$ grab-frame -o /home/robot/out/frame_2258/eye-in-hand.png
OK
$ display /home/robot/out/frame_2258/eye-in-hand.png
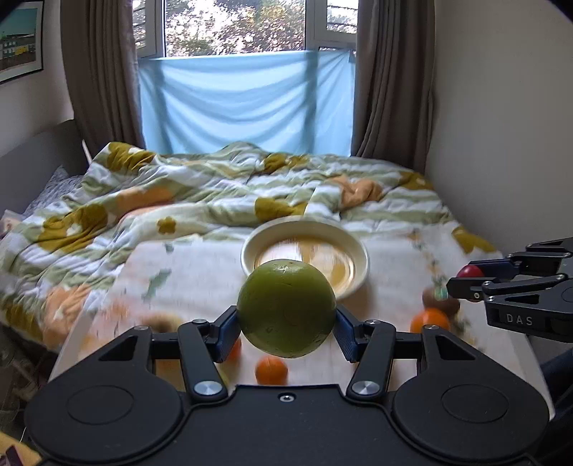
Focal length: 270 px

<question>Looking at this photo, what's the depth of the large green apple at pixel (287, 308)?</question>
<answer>Estimated at 4.5 in.</answer>
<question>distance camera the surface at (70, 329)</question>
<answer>20.1 in, roughly.</answer>
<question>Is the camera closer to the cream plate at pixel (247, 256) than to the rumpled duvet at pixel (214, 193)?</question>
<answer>yes</answer>
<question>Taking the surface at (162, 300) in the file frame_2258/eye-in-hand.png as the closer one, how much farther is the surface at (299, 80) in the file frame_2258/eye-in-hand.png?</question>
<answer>35.9 in, approximately.</answer>
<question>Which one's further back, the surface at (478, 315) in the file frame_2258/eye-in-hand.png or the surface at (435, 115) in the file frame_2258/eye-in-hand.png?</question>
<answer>My answer is the surface at (435, 115) in the file frame_2258/eye-in-hand.png.</answer>
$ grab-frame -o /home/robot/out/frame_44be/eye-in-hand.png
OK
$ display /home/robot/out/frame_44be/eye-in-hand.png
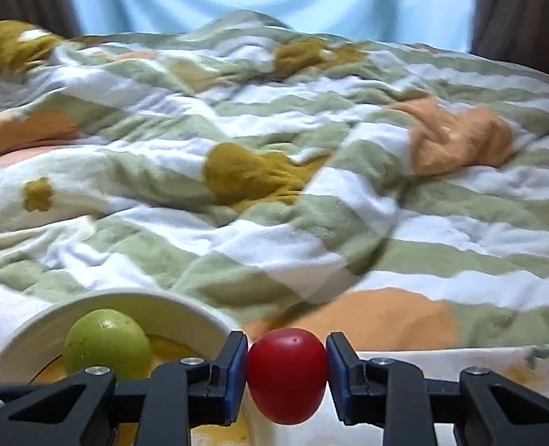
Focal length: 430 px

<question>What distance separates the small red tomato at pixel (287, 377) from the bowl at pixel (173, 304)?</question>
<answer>I get 5.4 in.</answer>
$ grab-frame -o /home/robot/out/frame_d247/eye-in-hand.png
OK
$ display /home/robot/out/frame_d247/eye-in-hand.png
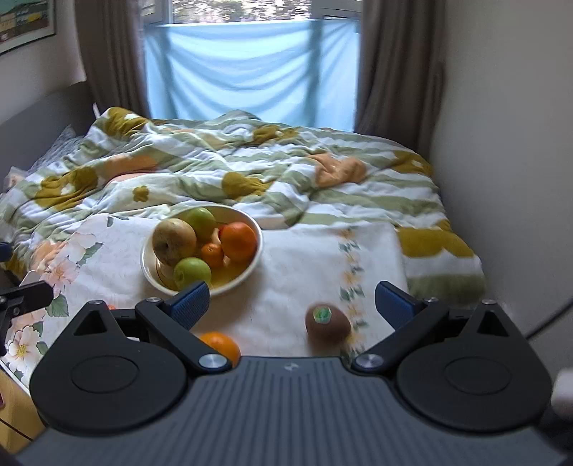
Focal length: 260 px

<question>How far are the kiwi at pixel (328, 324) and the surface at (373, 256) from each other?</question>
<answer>approx 6.6 in</answer>
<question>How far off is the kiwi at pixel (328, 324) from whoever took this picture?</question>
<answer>It's roughly 11.2 in from the lens.</answer>
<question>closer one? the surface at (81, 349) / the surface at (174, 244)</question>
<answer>Looks like the surface at (81, 349).</answer>
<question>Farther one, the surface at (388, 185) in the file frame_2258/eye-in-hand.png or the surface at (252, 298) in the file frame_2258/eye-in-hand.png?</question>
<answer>The farther one is the surface at (388, 185) in the file frame_2258/eye-in-hand.png.</answer>
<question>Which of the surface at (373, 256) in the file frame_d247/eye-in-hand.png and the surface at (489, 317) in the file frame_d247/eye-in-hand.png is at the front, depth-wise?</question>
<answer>The closer one is the surface at (489, 317) in the file frame_d247/eye-in-hand.png.</answer>
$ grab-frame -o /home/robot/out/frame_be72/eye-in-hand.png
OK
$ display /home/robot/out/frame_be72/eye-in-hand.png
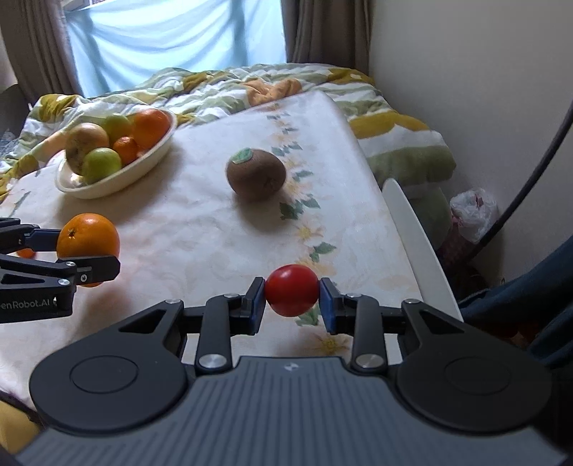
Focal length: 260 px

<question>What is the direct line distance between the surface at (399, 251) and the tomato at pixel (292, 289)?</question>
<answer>It's about 4.0 in.</answer>
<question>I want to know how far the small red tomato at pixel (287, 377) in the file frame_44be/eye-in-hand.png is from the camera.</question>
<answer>About 4.7 in from the camera.</answer>
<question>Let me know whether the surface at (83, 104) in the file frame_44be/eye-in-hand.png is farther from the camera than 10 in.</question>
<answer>yes</answer>
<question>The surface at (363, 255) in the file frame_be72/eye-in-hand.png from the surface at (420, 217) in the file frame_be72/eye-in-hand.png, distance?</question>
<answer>I get 16.0 in.</answer>
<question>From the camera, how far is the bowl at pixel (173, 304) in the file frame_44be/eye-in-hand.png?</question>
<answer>Around 9.6 in.</answer>
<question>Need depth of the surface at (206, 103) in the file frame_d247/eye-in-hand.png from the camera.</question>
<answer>Approximately 57.4 in.</answer>
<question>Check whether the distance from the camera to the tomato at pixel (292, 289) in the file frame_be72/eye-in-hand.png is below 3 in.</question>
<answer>no</answer>
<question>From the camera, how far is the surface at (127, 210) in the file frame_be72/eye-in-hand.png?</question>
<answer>The depth is 9.6 in.</answer>
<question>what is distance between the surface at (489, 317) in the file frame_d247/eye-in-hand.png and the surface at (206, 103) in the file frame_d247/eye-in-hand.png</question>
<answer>About 65.9 in, straight-line.</answer>
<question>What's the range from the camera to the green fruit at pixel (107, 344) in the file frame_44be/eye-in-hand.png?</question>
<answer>Around 8.0 in.</answer>
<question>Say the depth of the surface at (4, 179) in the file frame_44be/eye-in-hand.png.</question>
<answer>Its depth is about 25.5 in.</answer>
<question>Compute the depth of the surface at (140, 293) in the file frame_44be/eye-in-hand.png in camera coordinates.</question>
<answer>Around 9.7 in.</answer>
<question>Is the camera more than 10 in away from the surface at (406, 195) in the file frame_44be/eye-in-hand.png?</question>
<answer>yes</answer>
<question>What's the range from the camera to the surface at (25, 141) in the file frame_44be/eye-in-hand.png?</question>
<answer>It's about 29.0 in away.</answer>
